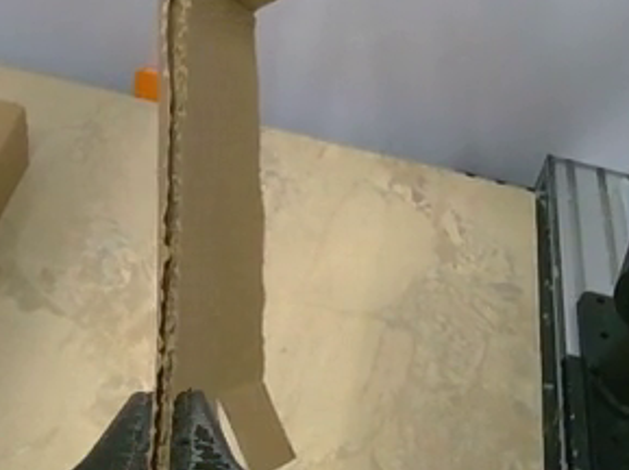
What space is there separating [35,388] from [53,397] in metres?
0.01

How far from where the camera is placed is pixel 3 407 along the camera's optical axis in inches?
20.55

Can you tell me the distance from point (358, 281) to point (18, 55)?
469 mm

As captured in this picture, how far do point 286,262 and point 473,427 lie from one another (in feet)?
0.64

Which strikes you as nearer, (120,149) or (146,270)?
(146,270)

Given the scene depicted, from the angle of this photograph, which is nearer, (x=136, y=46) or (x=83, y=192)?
(x=83, y=192)

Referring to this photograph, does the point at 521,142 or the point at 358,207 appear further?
the point at 521,142

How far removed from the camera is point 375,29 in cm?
81.4

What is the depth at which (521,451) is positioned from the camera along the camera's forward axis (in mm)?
580

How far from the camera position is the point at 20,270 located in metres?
0.62

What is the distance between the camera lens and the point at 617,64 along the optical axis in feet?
2.63

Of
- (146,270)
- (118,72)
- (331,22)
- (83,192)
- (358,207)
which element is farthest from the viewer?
(118,72)

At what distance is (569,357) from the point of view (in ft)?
2.13

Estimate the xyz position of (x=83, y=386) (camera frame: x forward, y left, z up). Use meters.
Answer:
(0.548, 0.154, -0.101)

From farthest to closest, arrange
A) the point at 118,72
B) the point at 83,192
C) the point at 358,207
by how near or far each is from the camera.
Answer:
the point at 118,72 > the point at 358,207 > the point at 83,192

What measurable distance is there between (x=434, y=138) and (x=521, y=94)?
0.304 ft

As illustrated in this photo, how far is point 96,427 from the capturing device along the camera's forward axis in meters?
0.53

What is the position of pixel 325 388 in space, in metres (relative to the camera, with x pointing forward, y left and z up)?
(0.588, -0.006, -0.106)

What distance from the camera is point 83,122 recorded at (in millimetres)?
782

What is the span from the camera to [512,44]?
2.639 feet

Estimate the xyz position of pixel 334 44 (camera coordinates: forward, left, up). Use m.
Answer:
(0.828, -0.017, 0.182)

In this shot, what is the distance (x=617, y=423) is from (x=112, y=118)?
1.659ft

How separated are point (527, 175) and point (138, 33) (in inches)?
16.45
